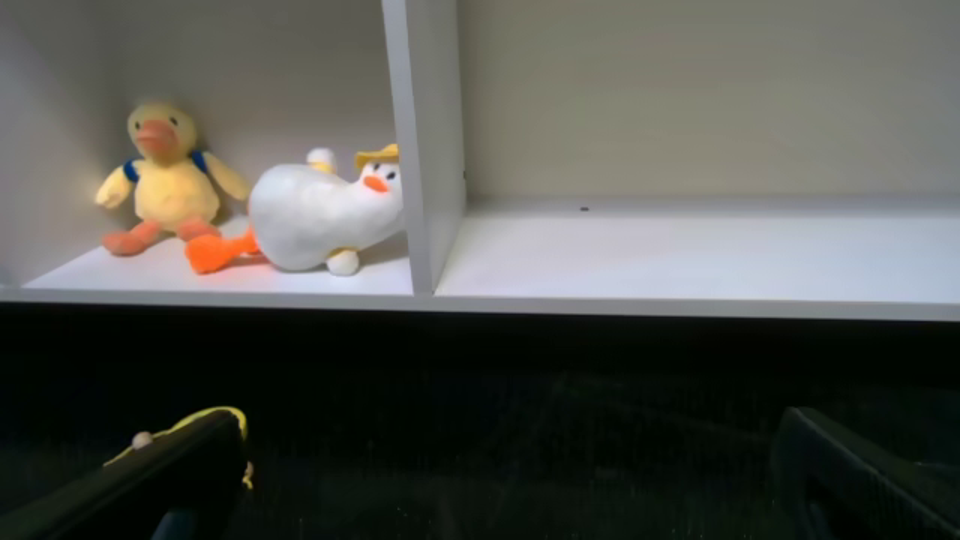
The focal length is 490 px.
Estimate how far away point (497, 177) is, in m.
0.485
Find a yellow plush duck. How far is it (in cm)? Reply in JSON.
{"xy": [174, 197], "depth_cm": 41.5}
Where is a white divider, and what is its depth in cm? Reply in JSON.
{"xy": [425, 98], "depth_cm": 29.7}
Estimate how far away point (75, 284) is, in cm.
35.9
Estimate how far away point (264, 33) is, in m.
0.422
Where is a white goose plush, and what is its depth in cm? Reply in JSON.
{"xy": [321, 216], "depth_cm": 33.2}
